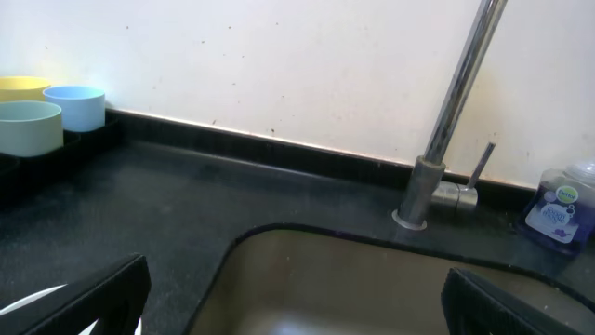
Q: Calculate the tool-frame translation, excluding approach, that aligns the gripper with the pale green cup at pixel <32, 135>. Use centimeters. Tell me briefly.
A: Shift 31.4cm left and 5.5cm down.
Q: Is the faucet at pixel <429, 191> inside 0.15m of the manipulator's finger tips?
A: no
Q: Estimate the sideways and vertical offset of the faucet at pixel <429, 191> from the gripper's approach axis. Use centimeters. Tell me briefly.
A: It's 16.7cm right and 13.3cm down.
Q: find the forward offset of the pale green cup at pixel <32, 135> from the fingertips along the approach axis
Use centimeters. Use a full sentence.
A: Moving straight along its axis, the tool tip reaches the level of the pale green cup at pixel <32, 135> after 25.5cm.
